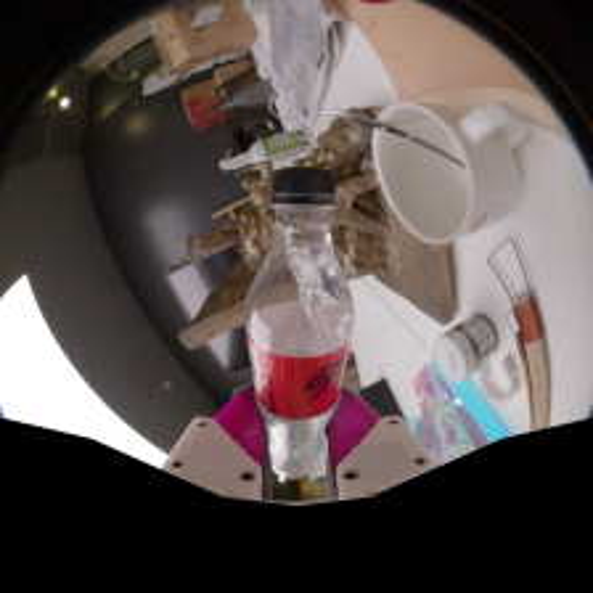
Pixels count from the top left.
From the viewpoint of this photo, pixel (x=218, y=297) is 0.43 m away.
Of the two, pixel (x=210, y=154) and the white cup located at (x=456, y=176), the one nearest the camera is the white cup located at (x=456, y=176).
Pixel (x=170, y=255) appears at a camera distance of 2.07 m.
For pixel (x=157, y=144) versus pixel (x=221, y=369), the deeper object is pixel (x=221, y=369).
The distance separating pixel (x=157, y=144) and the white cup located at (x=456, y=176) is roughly 2.48 m.
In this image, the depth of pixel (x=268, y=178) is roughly 0.33 m.
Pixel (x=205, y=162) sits 1.76 m from the camera.
